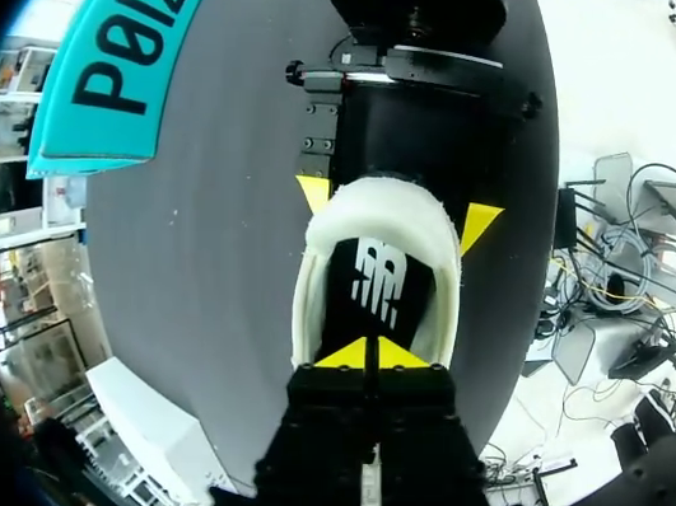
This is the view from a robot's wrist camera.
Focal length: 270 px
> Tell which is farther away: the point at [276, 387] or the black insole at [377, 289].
The point at [276, 387]
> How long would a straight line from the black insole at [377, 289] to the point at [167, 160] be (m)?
0.265 metres
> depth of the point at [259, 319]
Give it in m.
0.239 metres
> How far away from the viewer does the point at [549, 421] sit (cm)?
87.3 centimetres
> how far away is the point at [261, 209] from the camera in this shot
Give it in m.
0.216 metres
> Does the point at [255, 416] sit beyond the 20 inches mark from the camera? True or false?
False
